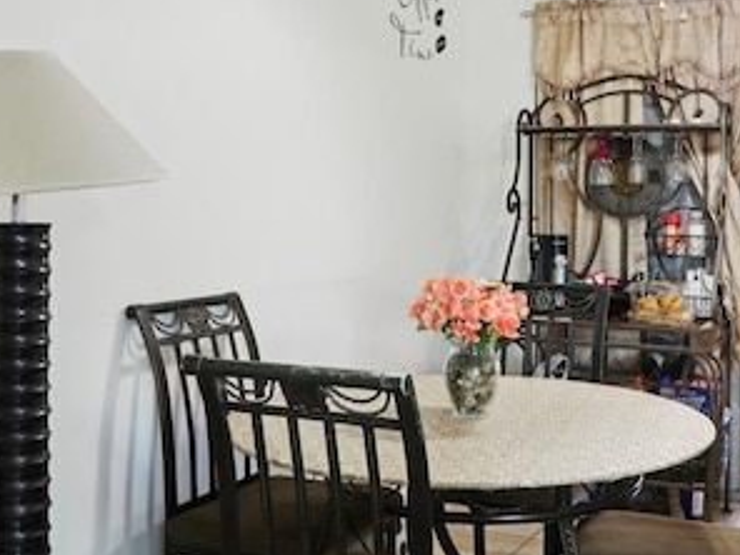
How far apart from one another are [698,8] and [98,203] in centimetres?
261

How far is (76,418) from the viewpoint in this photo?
258cm

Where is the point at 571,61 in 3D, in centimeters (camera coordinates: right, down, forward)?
(88, -95, 421)

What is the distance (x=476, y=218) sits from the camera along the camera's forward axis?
176 inches

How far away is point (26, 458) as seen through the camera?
206 centimetres

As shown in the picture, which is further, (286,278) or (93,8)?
(286,278)

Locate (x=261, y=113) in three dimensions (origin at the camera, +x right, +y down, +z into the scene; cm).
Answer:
(-34, -52, 316)

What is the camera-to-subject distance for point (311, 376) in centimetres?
176

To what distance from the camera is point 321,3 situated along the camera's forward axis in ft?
11.3

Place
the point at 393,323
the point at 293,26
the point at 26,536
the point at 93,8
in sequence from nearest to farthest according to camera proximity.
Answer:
the point at 26,536 < the point at 93,8 < the point at 293,26 < the point at 393,323

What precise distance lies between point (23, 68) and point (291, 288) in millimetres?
1511

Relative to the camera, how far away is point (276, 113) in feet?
10.6

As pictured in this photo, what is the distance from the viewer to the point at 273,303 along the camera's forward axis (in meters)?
3.25

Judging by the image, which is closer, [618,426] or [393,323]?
[618,426]

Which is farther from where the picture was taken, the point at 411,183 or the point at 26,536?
the point at 411,183

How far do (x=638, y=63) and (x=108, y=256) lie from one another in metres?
2.45

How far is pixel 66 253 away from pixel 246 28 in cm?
98

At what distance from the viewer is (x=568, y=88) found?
4.20 metres

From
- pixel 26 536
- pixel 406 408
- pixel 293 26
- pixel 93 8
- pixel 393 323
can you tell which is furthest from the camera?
pixel 393 323

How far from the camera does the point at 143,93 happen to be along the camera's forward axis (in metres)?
2.73

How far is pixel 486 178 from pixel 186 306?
202cm

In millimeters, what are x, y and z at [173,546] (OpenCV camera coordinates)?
(-488, 677, 2626)

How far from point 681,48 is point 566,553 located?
2.54m
